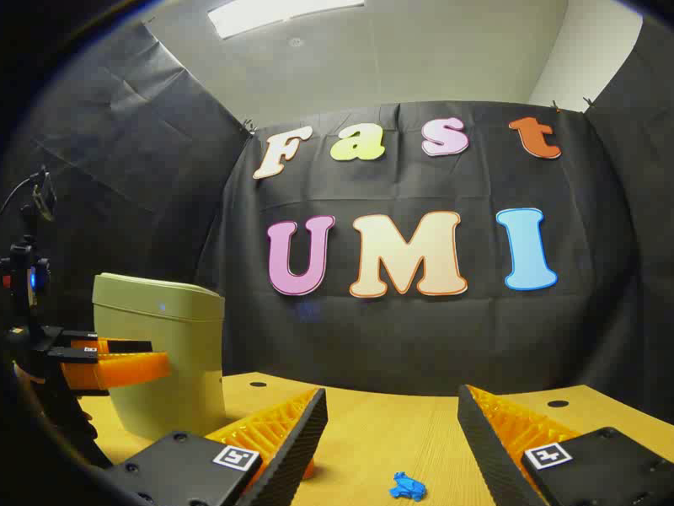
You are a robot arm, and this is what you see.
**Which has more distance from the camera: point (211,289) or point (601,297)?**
Point (211,289).

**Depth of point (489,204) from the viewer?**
0.743 meters.

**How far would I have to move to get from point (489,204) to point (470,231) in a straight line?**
0.137 meters.

